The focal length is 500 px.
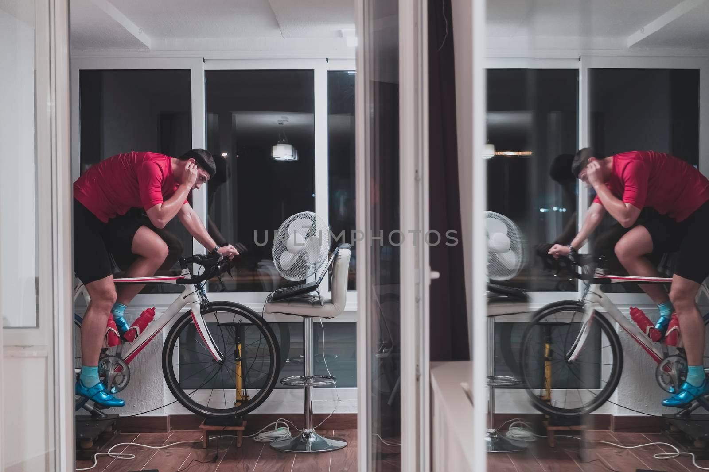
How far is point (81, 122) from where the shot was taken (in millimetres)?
3275

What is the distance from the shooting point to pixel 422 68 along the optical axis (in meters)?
1.51

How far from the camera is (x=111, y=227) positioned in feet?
10.3

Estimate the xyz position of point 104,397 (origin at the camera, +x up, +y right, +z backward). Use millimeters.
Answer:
(-974, -1503, -2975)

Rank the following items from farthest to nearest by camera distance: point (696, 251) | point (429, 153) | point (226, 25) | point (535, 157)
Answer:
point (226, 25)
point (429, 153)
point (535, 157)
point (696, 251)

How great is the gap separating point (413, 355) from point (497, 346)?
505 millimetres

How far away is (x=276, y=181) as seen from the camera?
3311 millimetres

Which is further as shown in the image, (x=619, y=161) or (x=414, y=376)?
(x=414, y=376)

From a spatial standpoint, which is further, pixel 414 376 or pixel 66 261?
pixel 66 261

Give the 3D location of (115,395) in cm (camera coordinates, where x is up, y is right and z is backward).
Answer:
(-103, -154, -319)

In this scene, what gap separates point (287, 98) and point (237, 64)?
405 mm

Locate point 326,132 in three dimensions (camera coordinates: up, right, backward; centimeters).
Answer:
(69, -19, -333)

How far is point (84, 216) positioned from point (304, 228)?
1.35 m

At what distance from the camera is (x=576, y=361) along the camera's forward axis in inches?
23.5

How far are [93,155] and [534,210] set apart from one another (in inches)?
127

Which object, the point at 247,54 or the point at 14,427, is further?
the point at 247,54

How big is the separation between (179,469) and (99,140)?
6.95 feet

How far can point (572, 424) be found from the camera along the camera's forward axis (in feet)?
1.97

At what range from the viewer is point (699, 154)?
1.27 feet

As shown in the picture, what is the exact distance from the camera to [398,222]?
1.59 metres

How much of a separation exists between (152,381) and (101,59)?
2156 mm

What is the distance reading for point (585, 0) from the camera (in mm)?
522

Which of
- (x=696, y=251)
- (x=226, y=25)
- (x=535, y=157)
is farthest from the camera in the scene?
(x=226, y=25)
